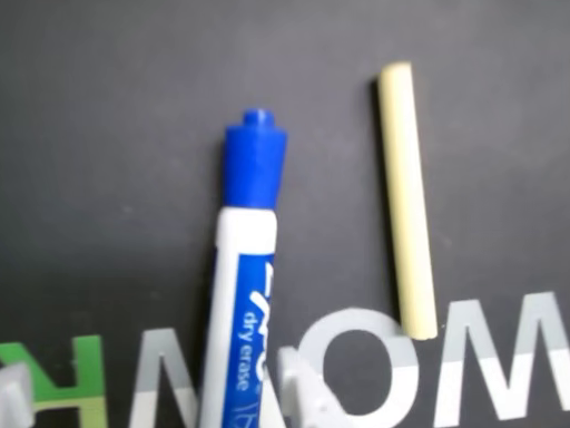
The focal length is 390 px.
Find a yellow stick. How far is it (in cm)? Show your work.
Pixel: (406, 202)
Opposite edges: (393, 63), (419, 338)
Size in the image = sqrt((419 - 393)**2 + (338 - 63)**2) = 276 px
Physical size ~ 7.9 cm
Depth = focal length * physical size / size in the image = 390 * 7.9 / 276 = 11.2 cm
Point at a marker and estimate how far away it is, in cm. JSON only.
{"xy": [243, 302], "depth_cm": 10.2}
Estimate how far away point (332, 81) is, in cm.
11.9
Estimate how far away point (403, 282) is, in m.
0.113
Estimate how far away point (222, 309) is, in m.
0.103
